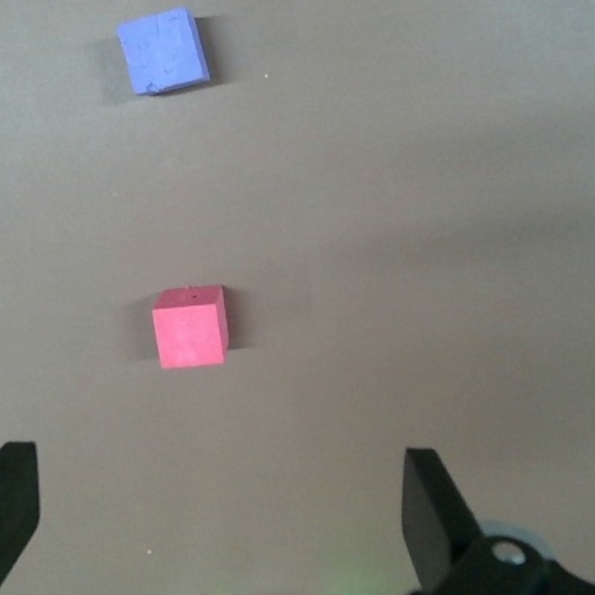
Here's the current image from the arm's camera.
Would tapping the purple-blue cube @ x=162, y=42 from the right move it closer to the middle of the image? no
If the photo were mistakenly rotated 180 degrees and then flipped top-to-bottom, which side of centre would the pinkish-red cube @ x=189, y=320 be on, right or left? right
